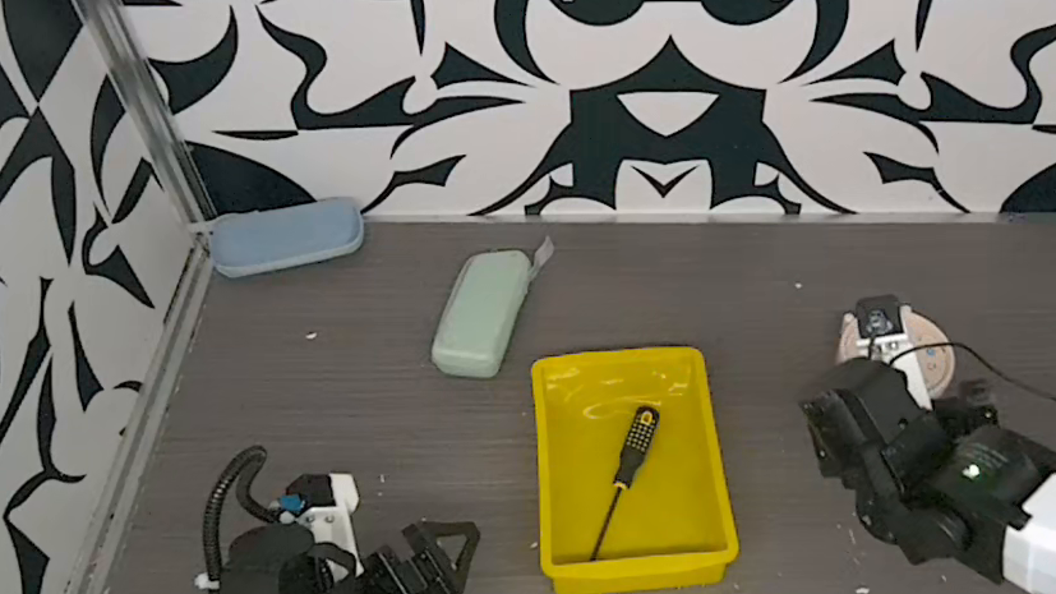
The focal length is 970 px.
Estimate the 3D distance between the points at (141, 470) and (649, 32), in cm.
73.5
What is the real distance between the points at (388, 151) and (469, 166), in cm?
10.0
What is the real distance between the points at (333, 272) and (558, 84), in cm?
35.9
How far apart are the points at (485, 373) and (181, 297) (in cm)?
45.1
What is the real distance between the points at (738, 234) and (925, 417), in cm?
65.0
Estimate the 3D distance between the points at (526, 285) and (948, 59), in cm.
55.1
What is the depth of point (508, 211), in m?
1.279
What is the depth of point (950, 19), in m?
1.069
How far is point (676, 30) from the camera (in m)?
1.076
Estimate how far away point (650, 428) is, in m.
1.009
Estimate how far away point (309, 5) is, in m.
1.041
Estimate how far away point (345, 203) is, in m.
1.233
